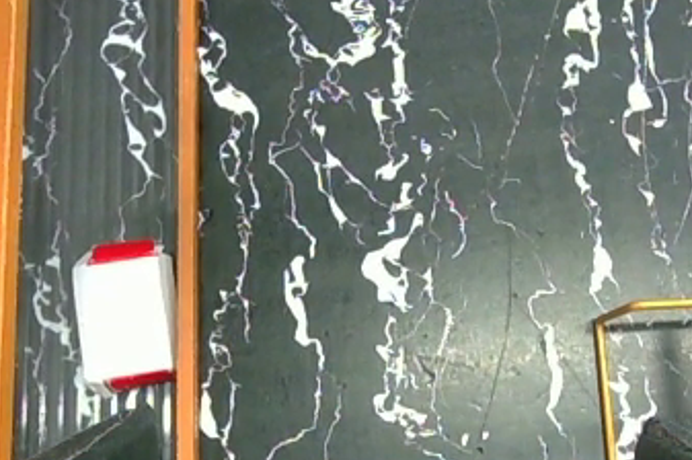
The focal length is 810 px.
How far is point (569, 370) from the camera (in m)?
0.462
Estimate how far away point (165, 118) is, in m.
0.478
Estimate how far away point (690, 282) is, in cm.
47.1
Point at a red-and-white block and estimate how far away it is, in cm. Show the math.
Location: (122, 280)
Edge pixels: (119, 244), (134, 387)
Apparent span = √((134 − 119)² + (387 − 244)²) = 144 px
Real span ≈ 8.0 cm
Depth = focal length × real span ÷ apparent span = 810 × 8.0 ÷ 144 = 45.0 cm
